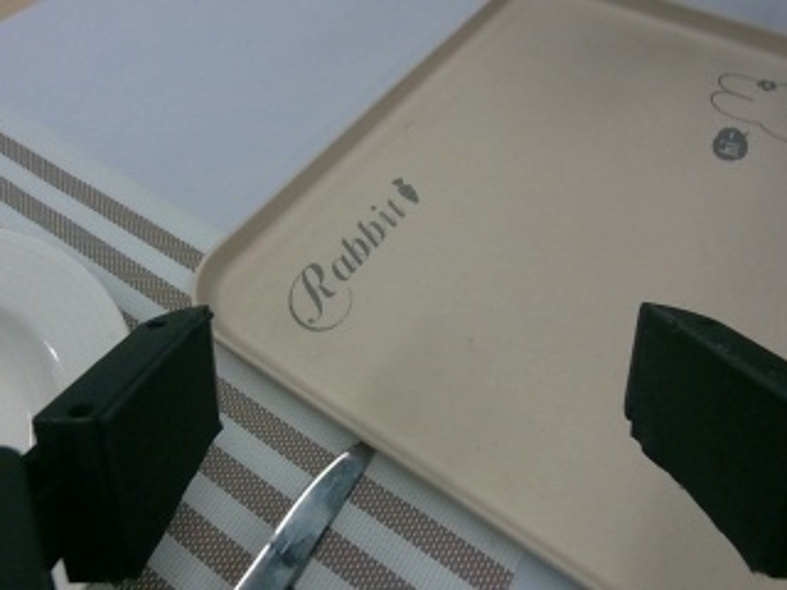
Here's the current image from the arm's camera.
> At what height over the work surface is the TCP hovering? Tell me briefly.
The tool tip's height over the work surface is 4 inches.
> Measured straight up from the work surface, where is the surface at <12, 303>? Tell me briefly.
Relative to the work surface, the height of the surface at <12, 303> is 1 inch.
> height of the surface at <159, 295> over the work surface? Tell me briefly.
Measured up from the work surface, the surface at <159, 295> is at 0 inches.
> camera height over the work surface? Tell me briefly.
The lens's height over the work surface is 8 inches.
